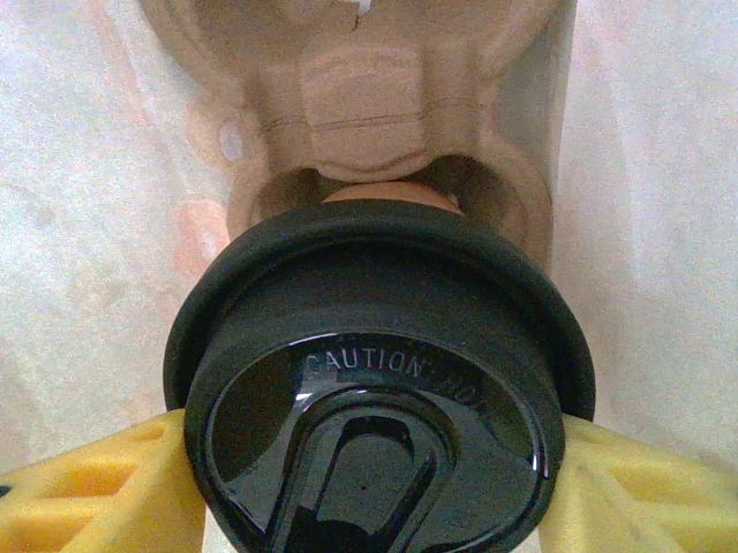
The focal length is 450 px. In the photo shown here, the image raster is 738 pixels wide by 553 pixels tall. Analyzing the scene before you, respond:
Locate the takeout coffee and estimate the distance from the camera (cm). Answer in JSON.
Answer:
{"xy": [375, 380], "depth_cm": 7.1}

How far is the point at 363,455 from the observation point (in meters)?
0.08

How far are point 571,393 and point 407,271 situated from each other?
44mm

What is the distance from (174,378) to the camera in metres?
0.09

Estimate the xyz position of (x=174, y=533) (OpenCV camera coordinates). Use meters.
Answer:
(-0.033, 0.044, 0.077)

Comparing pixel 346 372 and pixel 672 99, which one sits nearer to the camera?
pixel 346 372

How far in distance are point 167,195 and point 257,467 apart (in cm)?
8.9

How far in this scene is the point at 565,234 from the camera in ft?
0.59

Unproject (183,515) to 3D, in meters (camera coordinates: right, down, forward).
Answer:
(-0.033, 0.043, 0.081)

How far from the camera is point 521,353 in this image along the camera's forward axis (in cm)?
7.2

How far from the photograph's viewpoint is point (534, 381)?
70mm

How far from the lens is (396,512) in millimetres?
81

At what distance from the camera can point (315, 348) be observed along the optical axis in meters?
0.07

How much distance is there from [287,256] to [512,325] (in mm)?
41

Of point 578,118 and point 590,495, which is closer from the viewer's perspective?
point 590,495

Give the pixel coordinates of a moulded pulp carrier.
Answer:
(369, 92)

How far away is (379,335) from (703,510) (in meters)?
0.05

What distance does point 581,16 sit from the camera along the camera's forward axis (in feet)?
0.46

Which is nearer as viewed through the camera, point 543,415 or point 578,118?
point 543,415
